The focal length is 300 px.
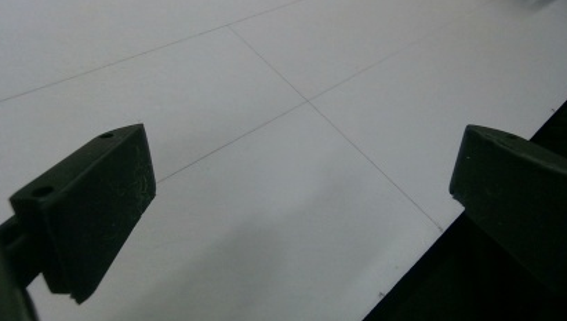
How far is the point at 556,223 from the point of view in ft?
0.19

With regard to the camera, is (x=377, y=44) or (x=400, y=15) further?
(x=400, y=15)

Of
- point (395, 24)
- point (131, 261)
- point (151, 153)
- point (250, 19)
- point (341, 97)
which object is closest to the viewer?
point (131, 261)

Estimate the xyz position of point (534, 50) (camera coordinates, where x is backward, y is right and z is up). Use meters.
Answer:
(-0.262, 0.222, 0.097)

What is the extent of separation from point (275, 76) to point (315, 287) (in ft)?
0.44

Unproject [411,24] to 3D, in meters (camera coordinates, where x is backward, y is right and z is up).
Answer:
(-0.261, 0.112, 0.120)

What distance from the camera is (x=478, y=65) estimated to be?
241 millimetres

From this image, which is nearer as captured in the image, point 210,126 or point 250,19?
point 210,126

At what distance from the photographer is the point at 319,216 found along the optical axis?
0.501 ft

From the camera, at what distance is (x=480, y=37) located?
0.26 meters

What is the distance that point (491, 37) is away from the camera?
0.869 ft

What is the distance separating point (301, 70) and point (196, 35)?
0.265 ft

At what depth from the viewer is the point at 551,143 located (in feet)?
0.67

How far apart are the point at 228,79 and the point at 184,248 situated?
0.11m

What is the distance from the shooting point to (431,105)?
8.23 inches

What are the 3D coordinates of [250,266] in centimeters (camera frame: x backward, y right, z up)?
(-13.5, -1.5, -4.8)

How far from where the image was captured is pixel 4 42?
18.8 centimetres

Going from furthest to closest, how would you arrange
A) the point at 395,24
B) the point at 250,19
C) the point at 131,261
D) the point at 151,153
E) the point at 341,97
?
the point at 395,24 → the point at 250,19 → the point at 341,97 → the point at 151,153 → the point at 131,261

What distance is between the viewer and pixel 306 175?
165 mm

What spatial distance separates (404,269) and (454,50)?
196 millimetres

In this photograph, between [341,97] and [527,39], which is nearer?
[341,97]

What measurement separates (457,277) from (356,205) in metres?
0.06

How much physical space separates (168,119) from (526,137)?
0.24 meters
